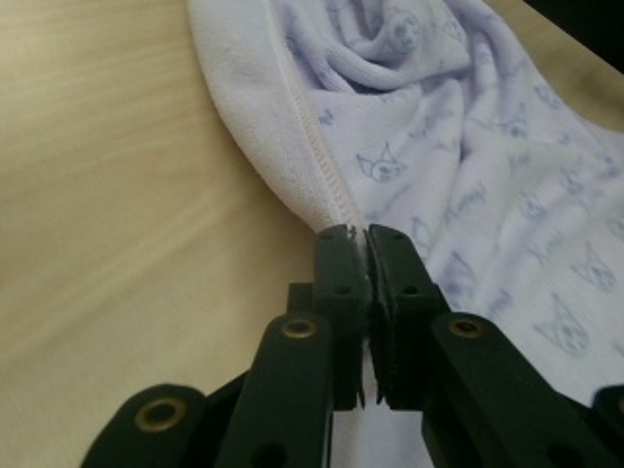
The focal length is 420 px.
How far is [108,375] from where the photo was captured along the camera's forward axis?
12.4cm

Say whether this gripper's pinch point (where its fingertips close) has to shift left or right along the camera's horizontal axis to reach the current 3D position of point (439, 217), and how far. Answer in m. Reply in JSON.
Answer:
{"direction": "right", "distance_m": 0.045}

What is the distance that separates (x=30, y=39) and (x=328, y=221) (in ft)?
0.530

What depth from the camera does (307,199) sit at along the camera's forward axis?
13.9 cm

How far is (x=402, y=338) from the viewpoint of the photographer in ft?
0.256

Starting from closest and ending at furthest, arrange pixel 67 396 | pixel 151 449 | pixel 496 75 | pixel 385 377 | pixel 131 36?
1. pixel 151 449
2. pixel 385 377
3. pixel 67 396
4. pixel 131 36
5. pixel 496 75

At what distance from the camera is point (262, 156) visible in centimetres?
15.7

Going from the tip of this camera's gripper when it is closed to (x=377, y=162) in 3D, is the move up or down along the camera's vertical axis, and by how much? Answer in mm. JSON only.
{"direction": "up", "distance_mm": 40}

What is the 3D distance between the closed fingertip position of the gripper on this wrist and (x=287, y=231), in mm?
66

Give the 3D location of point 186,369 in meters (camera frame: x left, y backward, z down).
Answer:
(0.039, -0.132, 0.042)

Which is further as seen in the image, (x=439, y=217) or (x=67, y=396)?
(x=439, y=217)

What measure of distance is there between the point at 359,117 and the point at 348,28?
65 millimetres

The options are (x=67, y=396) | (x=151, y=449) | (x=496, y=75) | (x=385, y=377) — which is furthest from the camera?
(x=496, y=75)

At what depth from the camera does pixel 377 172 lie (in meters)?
0.196

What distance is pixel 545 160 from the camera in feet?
0.794

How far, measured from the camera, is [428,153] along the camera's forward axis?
21.1cm

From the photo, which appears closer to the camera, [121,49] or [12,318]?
[12,318]

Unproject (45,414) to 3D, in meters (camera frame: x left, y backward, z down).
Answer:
(0.072, -0.115, 0.049)

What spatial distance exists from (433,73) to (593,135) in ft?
0.501

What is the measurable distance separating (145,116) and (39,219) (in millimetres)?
64

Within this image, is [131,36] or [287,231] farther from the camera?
[131,36]

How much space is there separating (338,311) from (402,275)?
0.016 metres

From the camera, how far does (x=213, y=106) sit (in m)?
0.200

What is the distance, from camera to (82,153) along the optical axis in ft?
0.534

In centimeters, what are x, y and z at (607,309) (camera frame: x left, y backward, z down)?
(-15.0, -21.1, 3.8)

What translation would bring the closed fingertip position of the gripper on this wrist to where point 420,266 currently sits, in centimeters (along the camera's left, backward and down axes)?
(-1.1, 2.4, 0.0)

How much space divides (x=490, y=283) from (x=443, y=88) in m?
0.123
